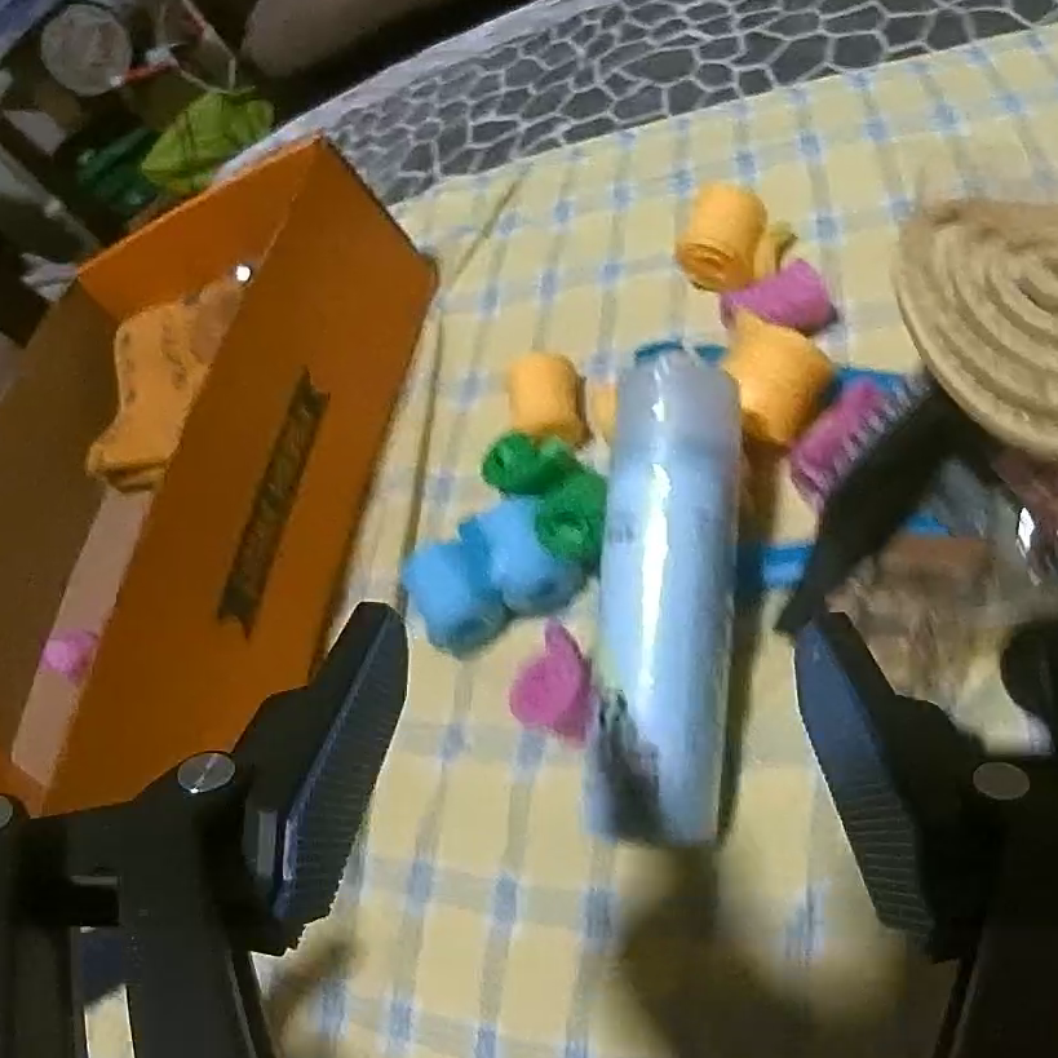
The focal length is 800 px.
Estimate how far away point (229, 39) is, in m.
1.069
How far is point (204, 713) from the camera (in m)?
0.215
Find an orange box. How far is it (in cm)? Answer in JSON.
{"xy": [226, 600], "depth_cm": 23.2}
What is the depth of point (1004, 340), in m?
0.167
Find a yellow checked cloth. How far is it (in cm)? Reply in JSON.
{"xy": [527, 1025], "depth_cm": 16.8}
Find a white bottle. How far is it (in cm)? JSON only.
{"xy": [671, 523], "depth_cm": 19.0}
